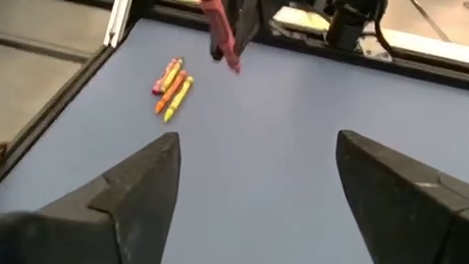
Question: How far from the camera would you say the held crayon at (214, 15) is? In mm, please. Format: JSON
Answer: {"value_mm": 135}

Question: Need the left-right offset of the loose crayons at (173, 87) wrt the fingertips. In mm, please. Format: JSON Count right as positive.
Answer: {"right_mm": -79}

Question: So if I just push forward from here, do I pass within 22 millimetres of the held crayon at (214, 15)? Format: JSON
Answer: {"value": false}

